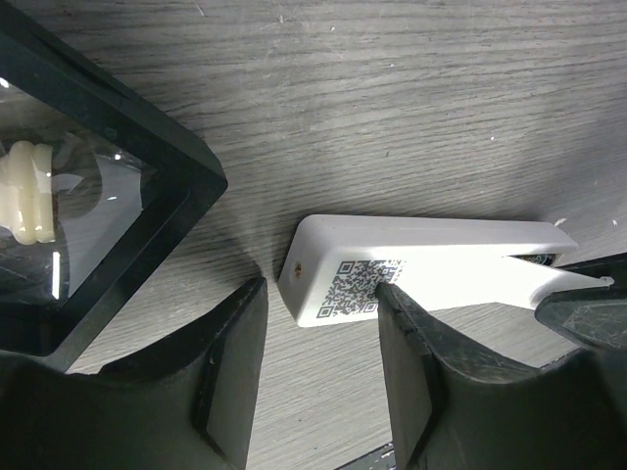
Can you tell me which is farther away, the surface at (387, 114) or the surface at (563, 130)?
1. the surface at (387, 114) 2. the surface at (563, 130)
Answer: 2.
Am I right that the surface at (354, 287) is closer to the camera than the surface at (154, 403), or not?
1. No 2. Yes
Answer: 1.
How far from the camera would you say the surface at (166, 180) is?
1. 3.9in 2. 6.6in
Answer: 1.
